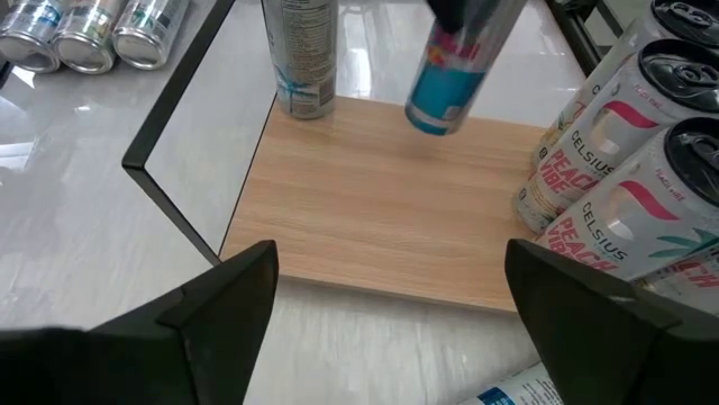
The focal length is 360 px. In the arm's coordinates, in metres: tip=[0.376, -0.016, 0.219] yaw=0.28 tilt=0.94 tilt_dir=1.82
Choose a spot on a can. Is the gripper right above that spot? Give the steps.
Can: at (461, 52)
Spot straight below the gripper: (357, 374)
Gap right in the picture ≈ 0.064 m
Gap up in the picture ≈ 0.182 m
Picture right, in the arm's axes = (cos(yaw), sin(yaw)) = (cos(0.28), sin(0.28)) = (0.961, 0.276)
Picture up, in the arm's axes = (-sin(yaw), cos(yaw)) = (-0.276, 0.961)
Move = gap right × picture right + gap up × picture up = 0.064 × (0.961, 0.276) + 0.182 × (-0.276, 0.961) = (0.011, 0.193) m
Target = tip + move = (0.376, -0.016) + (0.011, 0.193) = (0.387, 0.177) m
Distance to move = √(0.011² + 0.193²) = 0.193 m
Lined up (within 0.02 m)? 0.193 ≥ 0.02, so no
